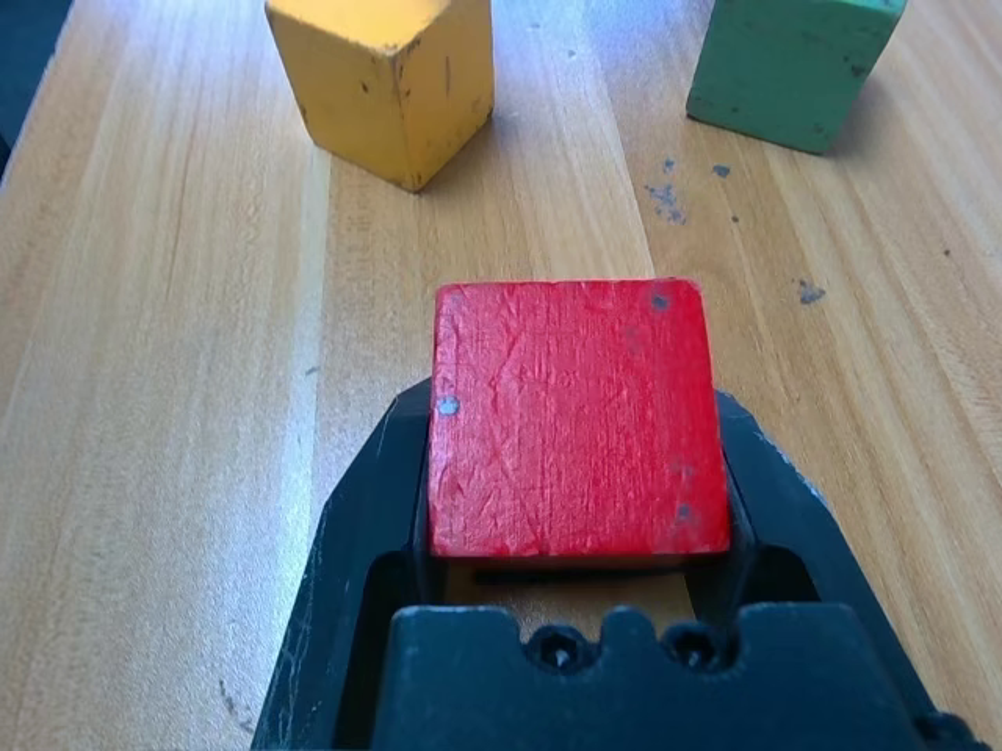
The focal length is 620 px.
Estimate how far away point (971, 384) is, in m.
0.13
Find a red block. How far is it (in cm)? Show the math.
Pixel: (572, 416)
Opposite edges: (431, 421), (716, 417)
Apparent size = √((716 - 431)² + (421 - 417)²) = 285 px
Physical size ≈ 3.7 cm
Depth = focal length × physical size / apparent size = 620 × 3.7 / 285 = 8.0 cm
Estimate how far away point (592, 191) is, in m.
0.16
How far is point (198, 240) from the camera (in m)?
0.16
